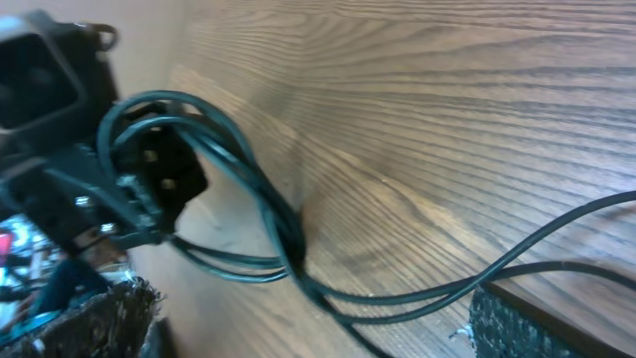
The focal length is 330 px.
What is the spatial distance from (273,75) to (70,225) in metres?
0.28

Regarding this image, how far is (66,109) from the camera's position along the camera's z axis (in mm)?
173

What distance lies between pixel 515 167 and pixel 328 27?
23.8cm

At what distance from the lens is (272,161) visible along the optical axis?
0.37 m

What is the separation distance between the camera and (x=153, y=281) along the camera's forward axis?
57.4 centimetres

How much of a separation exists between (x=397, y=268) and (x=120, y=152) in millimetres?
189

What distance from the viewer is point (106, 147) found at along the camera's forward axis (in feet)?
0.55

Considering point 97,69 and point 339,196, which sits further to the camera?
point 339,196

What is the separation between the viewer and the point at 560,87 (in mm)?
179

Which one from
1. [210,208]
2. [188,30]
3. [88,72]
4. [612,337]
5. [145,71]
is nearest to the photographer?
[612,337]

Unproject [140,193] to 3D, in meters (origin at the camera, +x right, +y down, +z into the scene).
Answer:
(-0.082, 0.007, 0.148)

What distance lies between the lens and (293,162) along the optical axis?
1.114 ft

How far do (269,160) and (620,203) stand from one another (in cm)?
29.9

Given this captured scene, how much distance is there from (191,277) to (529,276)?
427 mm

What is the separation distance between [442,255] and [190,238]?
0.40m

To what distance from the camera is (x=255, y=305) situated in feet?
1.13

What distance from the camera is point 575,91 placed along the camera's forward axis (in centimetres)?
17.3

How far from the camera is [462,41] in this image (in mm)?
226

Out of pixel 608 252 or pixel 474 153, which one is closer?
pixel 608 252

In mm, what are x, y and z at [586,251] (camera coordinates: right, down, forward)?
(132, 36, 159)

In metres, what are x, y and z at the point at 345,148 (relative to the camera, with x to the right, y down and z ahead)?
(0.024, -0.027, 0.290)

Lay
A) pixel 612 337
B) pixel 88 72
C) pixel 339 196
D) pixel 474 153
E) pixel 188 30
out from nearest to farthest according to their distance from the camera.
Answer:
1. pixel 612 337
2. pixel 88 72
3. pixel 474 153
4. pixel 339 196
5. pixel 188 30

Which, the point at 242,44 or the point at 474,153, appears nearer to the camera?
the point at 474,153
